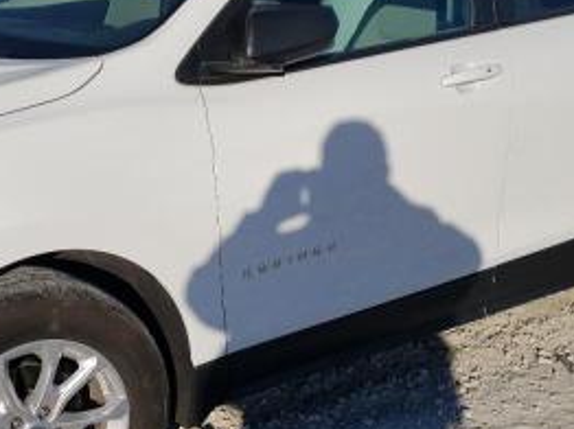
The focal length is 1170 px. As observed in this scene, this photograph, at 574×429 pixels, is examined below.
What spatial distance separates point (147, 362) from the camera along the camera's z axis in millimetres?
3190

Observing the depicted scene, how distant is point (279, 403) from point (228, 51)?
146 centimetres

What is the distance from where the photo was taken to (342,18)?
3.69 m

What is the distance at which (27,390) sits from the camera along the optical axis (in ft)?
10.1

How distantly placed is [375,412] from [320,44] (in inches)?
57.0

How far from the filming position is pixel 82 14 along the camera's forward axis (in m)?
3.63

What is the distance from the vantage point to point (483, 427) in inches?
164

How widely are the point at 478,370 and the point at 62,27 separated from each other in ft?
6.96

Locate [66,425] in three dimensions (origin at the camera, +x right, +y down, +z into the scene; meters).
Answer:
(-0.59, 0.57, 3.10)

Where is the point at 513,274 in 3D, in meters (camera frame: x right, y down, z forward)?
(0.80, 0.22, 4.29)

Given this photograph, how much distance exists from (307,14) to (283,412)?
1502 millimetres

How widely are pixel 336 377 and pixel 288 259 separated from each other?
43.2 inches

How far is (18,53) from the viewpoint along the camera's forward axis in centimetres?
336

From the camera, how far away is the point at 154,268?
3.17m

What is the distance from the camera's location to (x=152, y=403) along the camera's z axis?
3254 mm

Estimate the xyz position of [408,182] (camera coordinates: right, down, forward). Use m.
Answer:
(0.37, -0.10, 3.75)

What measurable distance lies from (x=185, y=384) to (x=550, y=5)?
1929mm

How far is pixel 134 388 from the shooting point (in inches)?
126
